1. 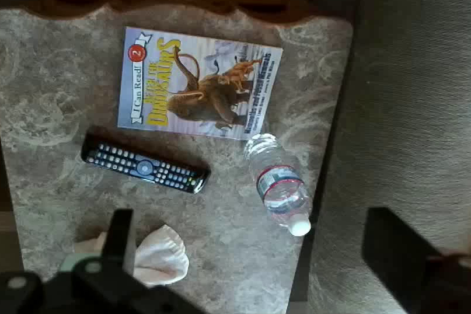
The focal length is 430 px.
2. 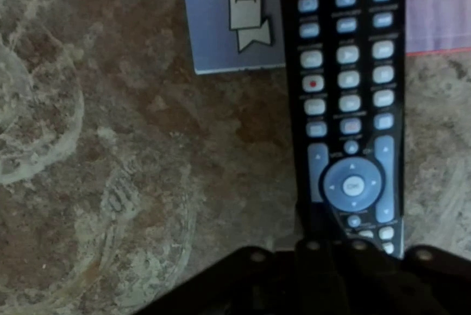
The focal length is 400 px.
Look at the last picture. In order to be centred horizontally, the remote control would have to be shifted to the left.
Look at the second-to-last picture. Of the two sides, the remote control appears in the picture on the left.
